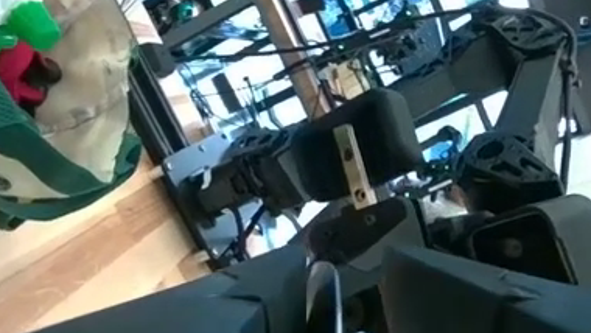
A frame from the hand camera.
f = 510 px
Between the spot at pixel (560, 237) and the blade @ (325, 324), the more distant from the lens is the spot at pixel (560, 237).
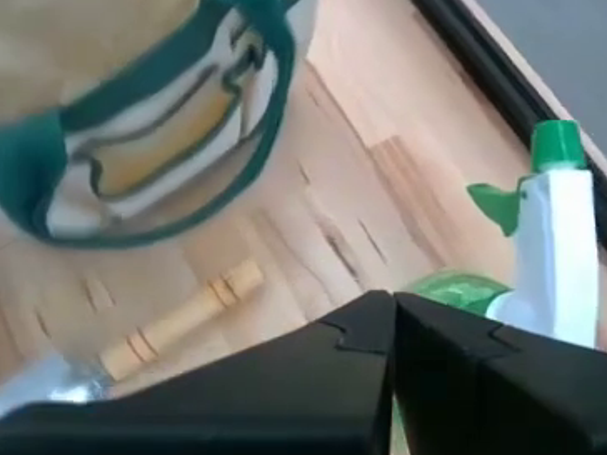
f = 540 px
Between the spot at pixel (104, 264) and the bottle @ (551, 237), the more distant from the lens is the spot at pixel (104, 264).
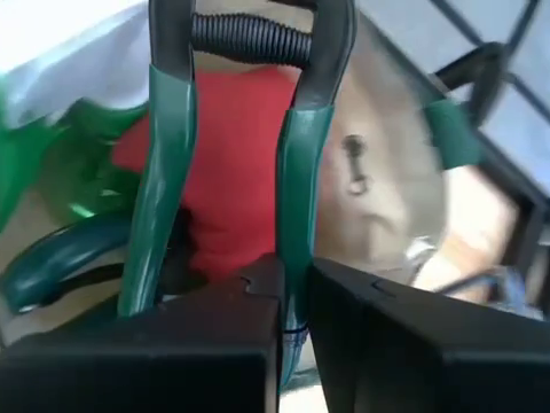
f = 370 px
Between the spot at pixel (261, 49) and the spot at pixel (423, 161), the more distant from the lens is the spot at pixel (423, 161).
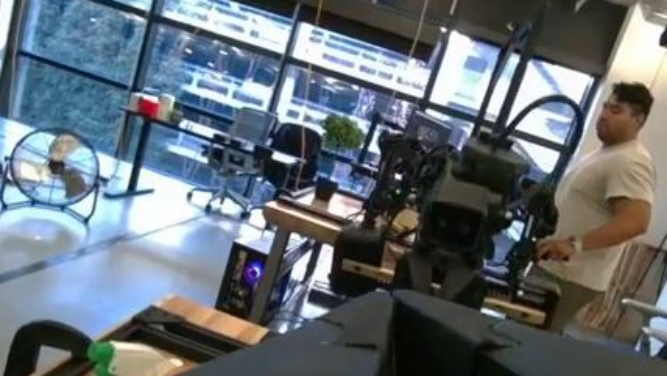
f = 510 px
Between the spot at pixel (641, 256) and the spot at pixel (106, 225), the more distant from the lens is the spot at pixel (641, 256).
